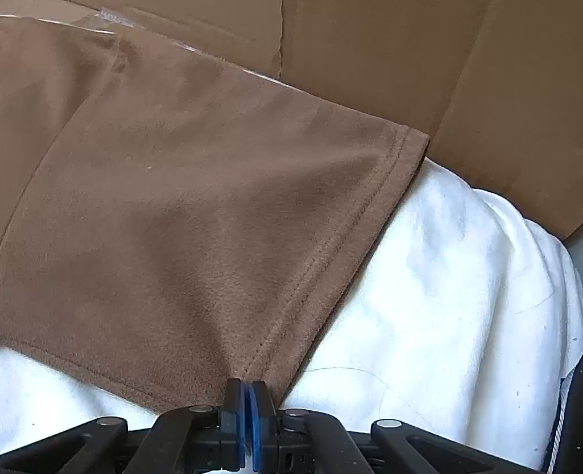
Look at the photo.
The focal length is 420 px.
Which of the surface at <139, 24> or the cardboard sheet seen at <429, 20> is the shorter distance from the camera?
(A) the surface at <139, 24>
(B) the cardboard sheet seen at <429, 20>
(B)
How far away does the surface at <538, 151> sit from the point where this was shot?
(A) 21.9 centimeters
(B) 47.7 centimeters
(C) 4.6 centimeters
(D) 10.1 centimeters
(A)
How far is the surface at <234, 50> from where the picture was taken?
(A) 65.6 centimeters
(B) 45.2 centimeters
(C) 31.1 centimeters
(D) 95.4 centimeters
(C)
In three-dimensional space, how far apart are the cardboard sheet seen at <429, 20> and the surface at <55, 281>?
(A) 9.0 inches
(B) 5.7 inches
(A)
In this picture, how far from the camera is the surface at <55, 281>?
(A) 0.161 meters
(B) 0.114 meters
(A)
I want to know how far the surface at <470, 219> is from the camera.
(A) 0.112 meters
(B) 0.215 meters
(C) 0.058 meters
(B)
